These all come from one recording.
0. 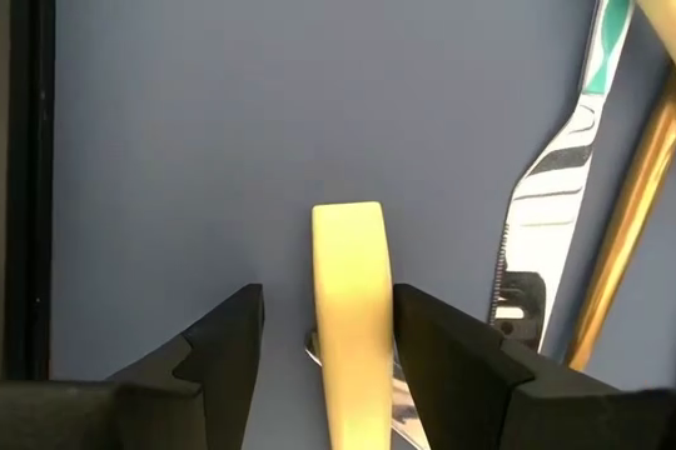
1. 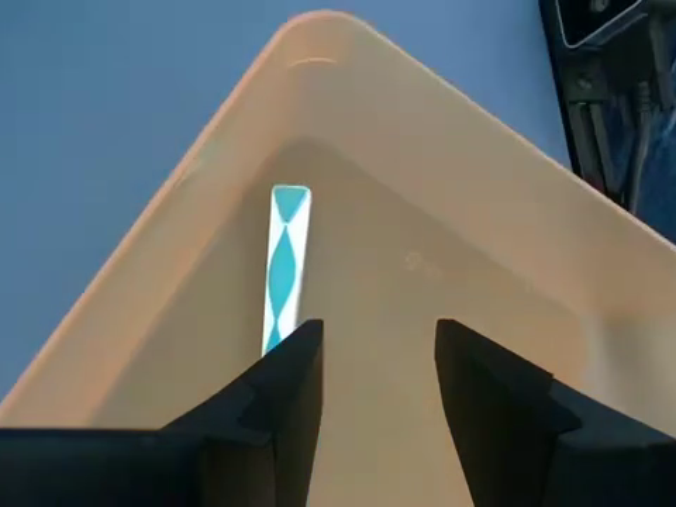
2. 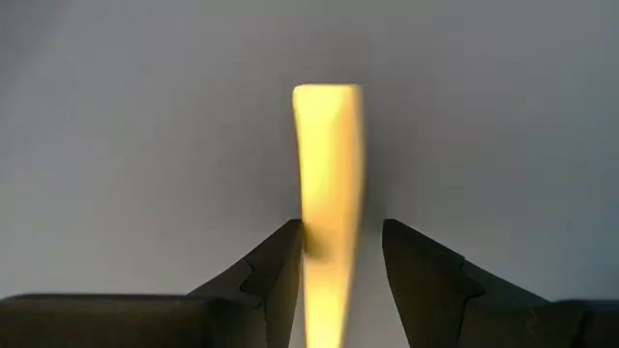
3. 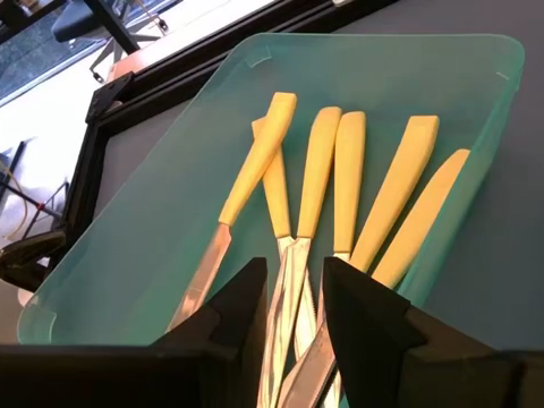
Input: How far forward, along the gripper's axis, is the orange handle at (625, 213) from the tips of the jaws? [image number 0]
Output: 0.015 meters
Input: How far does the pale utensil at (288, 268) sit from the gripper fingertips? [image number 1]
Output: 0.067 meters
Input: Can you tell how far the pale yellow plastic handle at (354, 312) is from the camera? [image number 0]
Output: 0.099 meters
